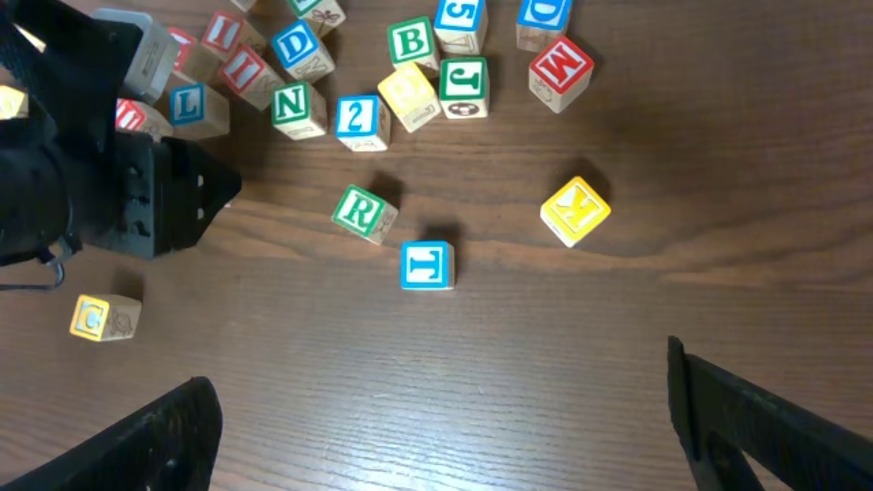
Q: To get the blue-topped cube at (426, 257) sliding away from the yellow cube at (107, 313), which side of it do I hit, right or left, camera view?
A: left
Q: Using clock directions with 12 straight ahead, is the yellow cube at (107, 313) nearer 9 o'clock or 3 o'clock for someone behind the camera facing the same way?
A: 9 o'clock
